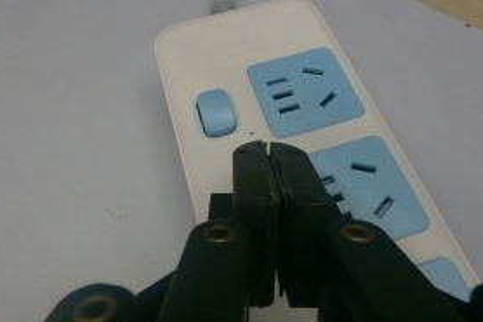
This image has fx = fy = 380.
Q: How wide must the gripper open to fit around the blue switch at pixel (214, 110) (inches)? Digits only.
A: 0.5
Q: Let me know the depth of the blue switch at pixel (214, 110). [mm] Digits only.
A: 131
